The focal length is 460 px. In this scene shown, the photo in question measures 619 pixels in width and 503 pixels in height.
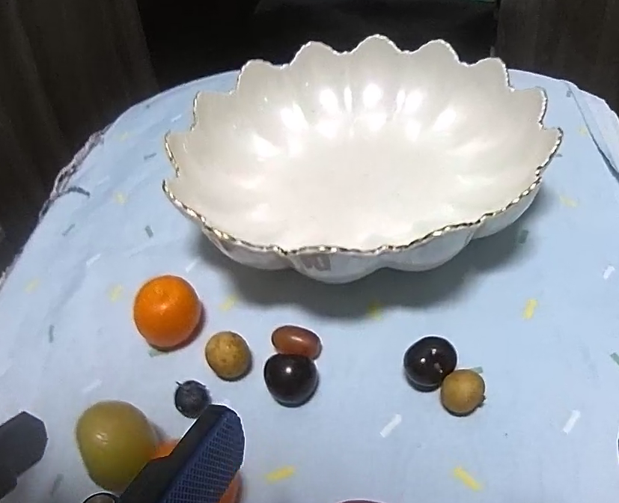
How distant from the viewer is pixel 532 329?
24.4 cm

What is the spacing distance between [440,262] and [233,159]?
211mm

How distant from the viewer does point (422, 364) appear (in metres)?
0.226

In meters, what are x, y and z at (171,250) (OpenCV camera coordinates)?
(-0.108, -0.002, 0.347)

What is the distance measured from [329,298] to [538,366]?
13.4 cm

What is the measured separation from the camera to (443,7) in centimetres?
57.6

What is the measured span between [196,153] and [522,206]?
241 mm

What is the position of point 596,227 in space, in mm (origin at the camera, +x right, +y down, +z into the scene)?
(205, -19, 287)

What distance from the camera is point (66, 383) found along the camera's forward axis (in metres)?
0.277

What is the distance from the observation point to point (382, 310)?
27.7 cm

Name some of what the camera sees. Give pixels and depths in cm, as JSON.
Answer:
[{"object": "orange", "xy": [167, 311], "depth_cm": 27.0}, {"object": "small tan fruit", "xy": [228, 355], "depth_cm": 25.2}, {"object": "red oval fruit", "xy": [296, 341], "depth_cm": 25.6}, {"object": "white bowl", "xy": [245, 145], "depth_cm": 39.6}, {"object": "blueberry", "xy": [193, 397], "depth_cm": 24.5}, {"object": "dark plum", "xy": [290, 379], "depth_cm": 23.5}]

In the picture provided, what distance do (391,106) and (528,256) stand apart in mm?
202

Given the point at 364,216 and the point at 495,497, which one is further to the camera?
the point at 364,216

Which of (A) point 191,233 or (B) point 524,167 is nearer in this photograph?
(B) point 524,167

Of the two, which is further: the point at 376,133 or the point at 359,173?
the point at 376,133

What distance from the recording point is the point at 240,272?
0.320 meters

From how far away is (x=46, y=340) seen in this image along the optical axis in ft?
0.998

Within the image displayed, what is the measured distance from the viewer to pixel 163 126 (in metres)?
0.488
